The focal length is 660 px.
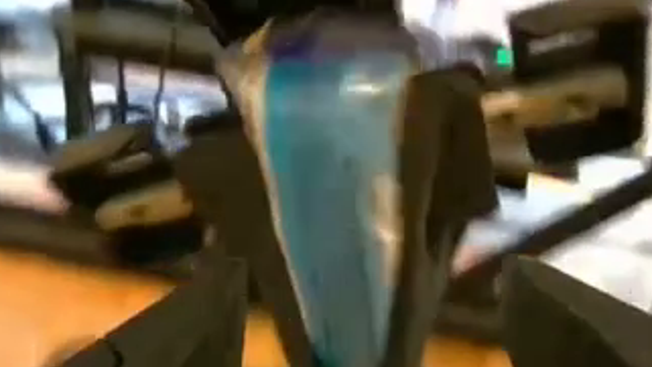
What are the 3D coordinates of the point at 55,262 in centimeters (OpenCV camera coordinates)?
(-26.6, 7.8, 63.4)

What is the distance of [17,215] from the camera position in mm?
661

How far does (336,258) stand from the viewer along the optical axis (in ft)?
0.48

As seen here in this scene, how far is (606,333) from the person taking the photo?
0.251 feet

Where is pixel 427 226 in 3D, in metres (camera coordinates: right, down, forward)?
(0.024, 0.010, 0.161)

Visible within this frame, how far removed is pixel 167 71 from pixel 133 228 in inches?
28.14

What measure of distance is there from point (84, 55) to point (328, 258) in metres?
0.88

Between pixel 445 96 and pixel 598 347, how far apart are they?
0.10m

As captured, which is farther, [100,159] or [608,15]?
[100,159]

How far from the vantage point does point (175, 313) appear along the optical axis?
0.08 metres

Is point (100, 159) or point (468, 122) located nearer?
point (468, 122)

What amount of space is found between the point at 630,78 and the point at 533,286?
0.13 metres

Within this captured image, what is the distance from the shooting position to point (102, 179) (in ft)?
0.72

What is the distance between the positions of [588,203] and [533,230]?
4.9cm

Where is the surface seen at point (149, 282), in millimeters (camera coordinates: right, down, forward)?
(-170, 95, 623)

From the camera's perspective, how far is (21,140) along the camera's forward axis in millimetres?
2783

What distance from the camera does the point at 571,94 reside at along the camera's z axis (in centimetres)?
20.3

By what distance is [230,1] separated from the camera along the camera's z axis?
0.18 m

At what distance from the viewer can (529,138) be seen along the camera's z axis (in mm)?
217
